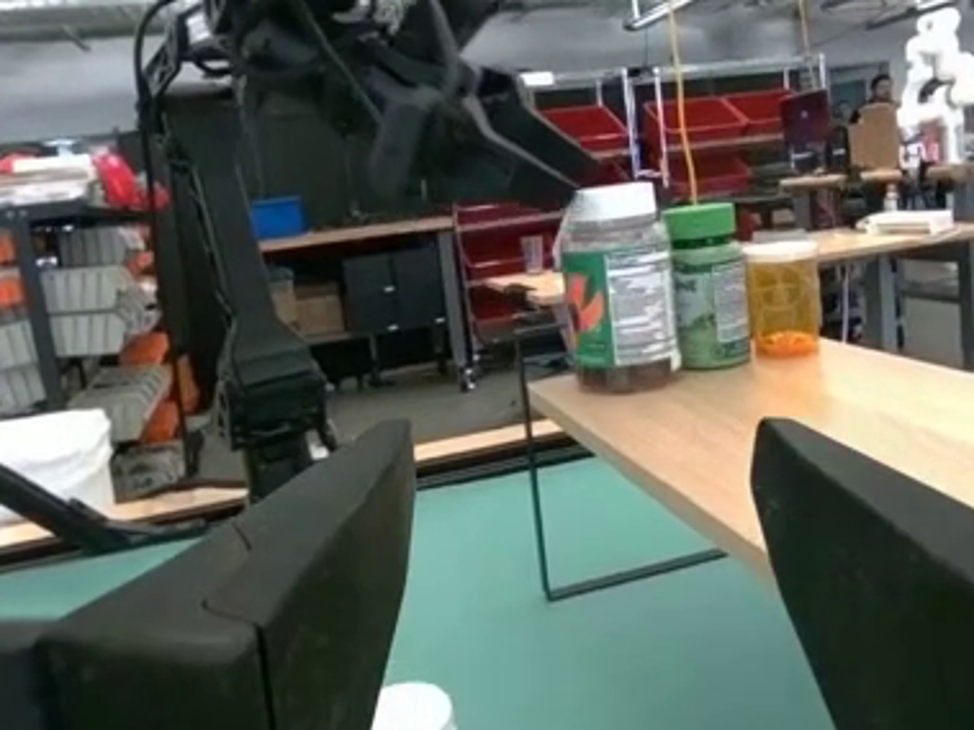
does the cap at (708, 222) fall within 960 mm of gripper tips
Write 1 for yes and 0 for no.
1
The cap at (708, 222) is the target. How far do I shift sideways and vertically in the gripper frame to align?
108 mm to the right, 68 mm down
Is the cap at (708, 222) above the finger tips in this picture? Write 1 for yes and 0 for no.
1
